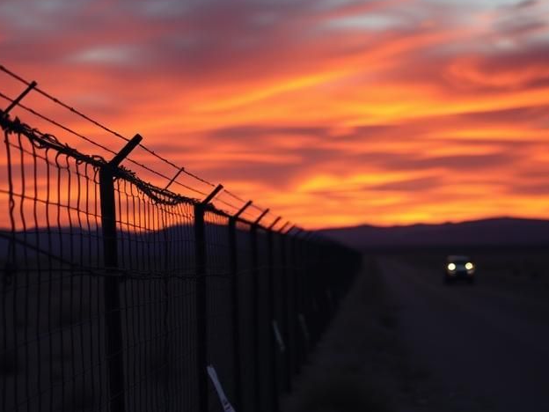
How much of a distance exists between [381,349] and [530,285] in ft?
110

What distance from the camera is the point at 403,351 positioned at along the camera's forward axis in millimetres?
18034

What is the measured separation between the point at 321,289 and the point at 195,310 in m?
15.7

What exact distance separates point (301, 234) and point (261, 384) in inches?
216

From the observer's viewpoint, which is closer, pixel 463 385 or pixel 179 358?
pixel 179 358

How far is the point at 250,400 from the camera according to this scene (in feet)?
34.1

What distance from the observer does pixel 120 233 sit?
4.51 metres

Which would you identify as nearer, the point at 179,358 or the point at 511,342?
the point at 179,358

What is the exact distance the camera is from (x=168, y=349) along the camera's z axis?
227 inches

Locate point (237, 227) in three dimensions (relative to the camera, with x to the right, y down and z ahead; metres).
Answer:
(-0.39, 0.23, 8.84)

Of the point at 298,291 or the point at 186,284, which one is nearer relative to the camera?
the point at 186,284

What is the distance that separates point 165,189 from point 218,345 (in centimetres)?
278

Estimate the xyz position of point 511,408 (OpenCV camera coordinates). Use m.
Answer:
(3.25, 2.78, 11.66)

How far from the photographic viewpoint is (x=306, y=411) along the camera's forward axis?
10817 mm

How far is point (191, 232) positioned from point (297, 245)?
960 cm

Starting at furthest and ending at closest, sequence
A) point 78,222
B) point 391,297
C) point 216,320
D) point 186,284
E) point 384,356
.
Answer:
point 391,297 → point 384,356 → point 216,320 → point 186,284 → point 78,222

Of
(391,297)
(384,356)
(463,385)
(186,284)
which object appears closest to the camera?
(186,284)

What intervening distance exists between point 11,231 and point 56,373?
41.2ft

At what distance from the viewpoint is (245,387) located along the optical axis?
10092 millimetres

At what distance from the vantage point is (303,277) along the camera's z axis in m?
16.8

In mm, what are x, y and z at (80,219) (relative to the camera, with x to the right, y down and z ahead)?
(-859, 60, 3704)

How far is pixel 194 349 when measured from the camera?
707cm

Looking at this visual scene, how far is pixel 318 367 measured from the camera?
15.9m
